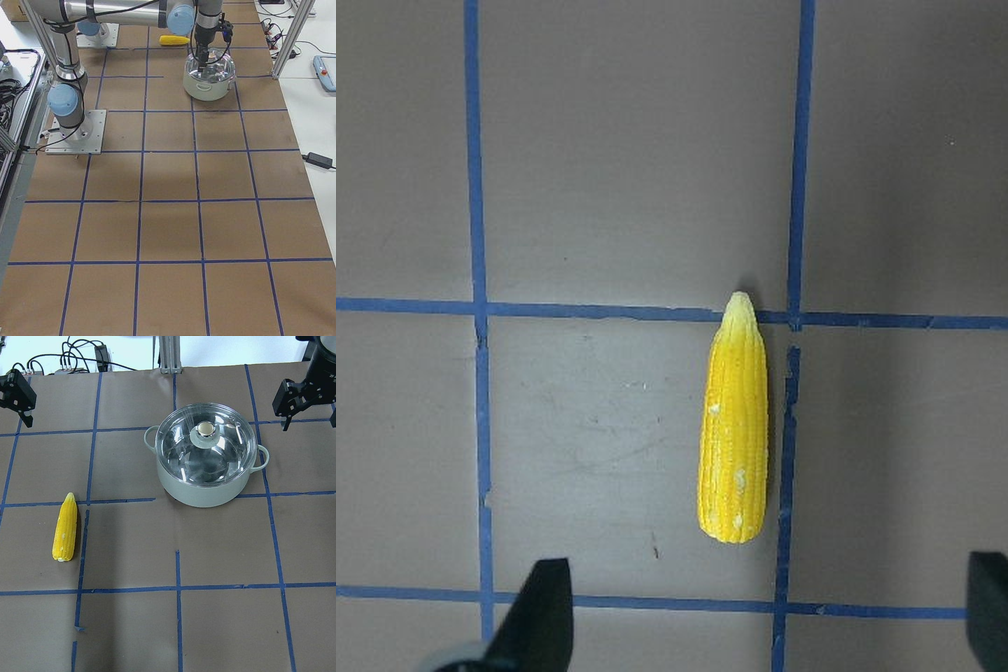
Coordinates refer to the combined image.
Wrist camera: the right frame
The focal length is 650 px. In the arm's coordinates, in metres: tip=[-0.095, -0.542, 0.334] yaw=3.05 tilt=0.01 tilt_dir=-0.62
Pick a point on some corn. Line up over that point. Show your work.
Corn: pixel (734, 426)
Where the gripper would land: (737, 375)
Gap right in the image ≈ -0.003 m
Gap up in the image ≈ -0.035 m
Image right, in the arm's axes = (cos(yaw), sin(yaw)) = (cos(3.05), sin(3.05)) = (-0.996, 0.091)
Image up, in the arm's axes = (-sin(yaw), cos(yaw)) = (-0.091, -0.996)
Move = gap right × image right + gap up × image up = -0.003 × (-0.996, 0.091) + (-0.035) × (-0.091, -0.996) = (0.006, 0.035) m
Target = tip + move = (-0.095, -0.542) + (0.006, 0.035) = (-0.089, -0.507) m
Distance to move = √(0.006² + 0.035²) = 0.036 m
Already lined up (within 0.02 m)? 0.036 ≥ 0.02, so no
